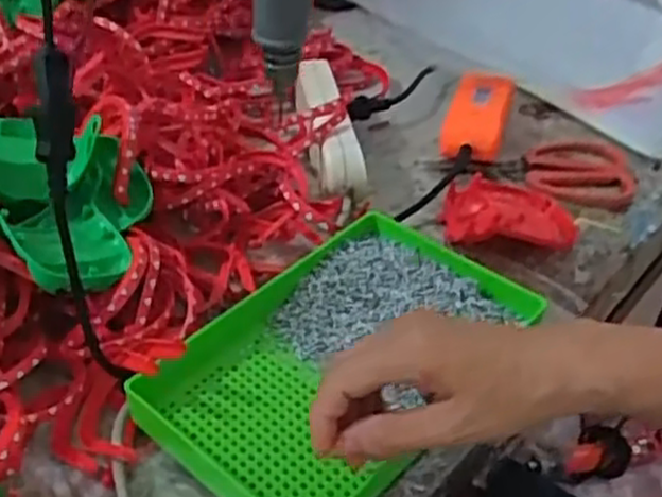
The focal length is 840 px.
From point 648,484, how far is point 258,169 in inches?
24.82

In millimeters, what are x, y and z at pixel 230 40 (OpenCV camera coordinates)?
(-99, -204, 829)

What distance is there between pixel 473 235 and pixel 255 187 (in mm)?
167

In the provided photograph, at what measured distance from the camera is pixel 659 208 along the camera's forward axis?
69.5cm

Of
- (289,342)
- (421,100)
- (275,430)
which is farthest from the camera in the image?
(421,100)

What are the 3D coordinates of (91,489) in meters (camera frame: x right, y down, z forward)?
(-0.137, 0.138, 0.469)

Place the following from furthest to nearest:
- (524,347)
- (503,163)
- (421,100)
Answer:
(421,100) → (503,163) → (524,347)

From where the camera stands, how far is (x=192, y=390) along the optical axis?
1.692ft

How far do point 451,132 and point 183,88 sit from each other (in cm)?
22.5

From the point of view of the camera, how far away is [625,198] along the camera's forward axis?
27.64 inches

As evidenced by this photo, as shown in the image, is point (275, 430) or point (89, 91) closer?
point (275, 430)

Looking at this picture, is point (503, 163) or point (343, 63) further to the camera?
point (343, 63)

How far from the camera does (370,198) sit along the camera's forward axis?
678mm

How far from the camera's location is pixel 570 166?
2.371 feet

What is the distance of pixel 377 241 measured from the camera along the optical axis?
60.4cm

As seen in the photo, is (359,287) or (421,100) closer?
(359,287)

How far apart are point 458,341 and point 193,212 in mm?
276

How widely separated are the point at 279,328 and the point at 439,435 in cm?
18.0

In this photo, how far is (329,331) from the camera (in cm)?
55.2

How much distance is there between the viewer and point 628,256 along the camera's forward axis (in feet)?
2.166

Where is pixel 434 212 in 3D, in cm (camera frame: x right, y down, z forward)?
(7.9, -2.7, 66.9)

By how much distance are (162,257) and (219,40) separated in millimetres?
328

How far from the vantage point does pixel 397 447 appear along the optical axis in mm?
404
